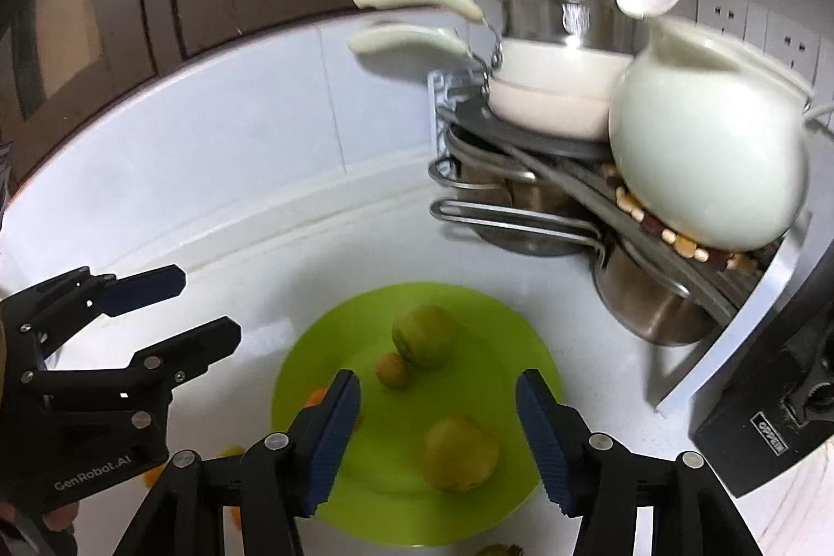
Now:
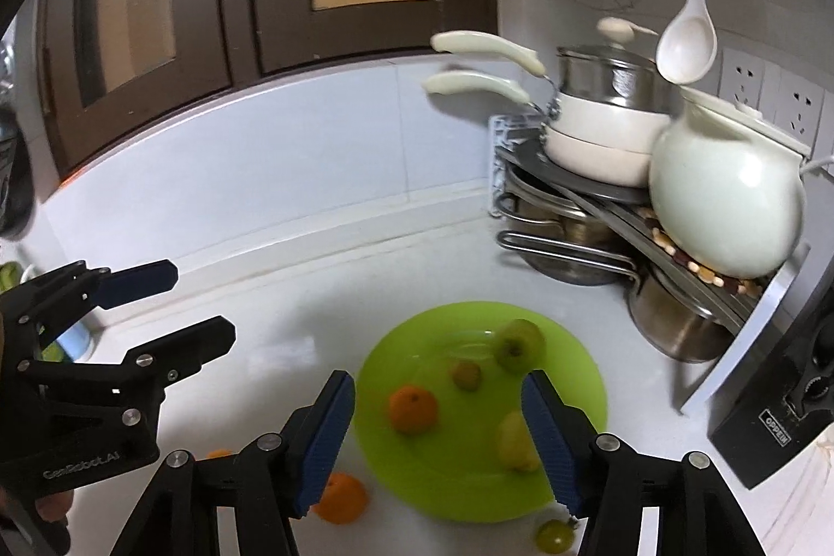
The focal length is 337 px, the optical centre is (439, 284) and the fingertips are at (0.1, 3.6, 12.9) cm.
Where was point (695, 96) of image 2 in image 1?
[663, 23]
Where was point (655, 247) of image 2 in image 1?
[619, 212]
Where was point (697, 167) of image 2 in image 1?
[669, 107]
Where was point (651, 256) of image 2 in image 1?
[615, 224]
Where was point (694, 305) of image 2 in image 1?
[671, 282]
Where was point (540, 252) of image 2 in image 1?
[486, 223]
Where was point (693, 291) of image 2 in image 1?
[668, 266]
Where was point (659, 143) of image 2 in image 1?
[620, 84]
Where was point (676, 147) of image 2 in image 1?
[642, 84]
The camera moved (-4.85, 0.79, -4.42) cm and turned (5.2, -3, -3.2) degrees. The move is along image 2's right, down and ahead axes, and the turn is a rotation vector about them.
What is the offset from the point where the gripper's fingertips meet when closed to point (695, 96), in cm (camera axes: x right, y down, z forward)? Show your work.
Same point in image 1: (663, 23)
Lens distortion: too large to triangulate
Estimated depth ≈ 15.9 cm
Right of the camera ≈ 18.3 cm
Down from the camera ≈ -13.4 cm
From the fingertips = (right, down, depth) − fingertips = (18.3, -13.4, 15.9) − (0.1, 3.6, 12.9) = (18.2, -17.0, 3.0) cm
Between the fingers? no
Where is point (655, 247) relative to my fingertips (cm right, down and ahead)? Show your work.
Same point in image 1: (619, 212)
Lens distortion: too large to triangulate
Estimated depth ≈ 23.9 cm
Right of the camera ≈ 18.1 cm
Down from the camera ≈ -3.1 cm
From the fingertips = (right, down, depth) − fingertips = (18.1, -3.1, 23.9) − (0.1, 3.6, 12.9) = (18.0, -6.7, 11.0) cm
Between the fingers? no
